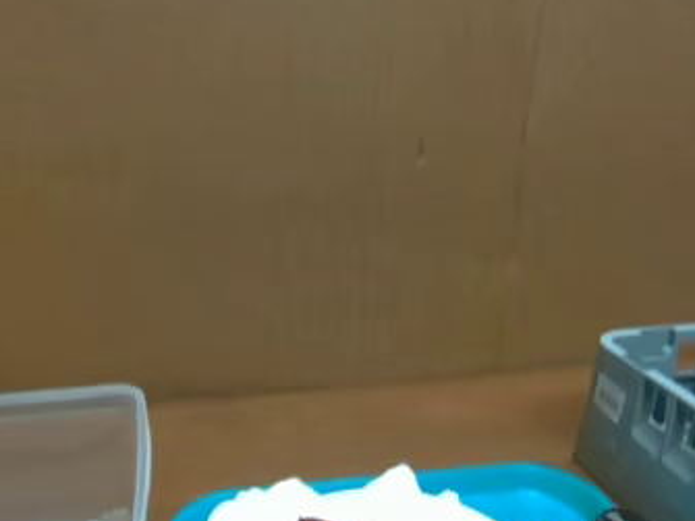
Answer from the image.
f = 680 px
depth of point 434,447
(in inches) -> 22.3 inches.
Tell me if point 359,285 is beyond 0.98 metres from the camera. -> No.
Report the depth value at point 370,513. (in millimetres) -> 434 millimetres.
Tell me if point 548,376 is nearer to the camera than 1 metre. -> Yes.
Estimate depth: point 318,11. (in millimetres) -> 567 millimetres.
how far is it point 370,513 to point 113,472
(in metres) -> 0.181 metres.
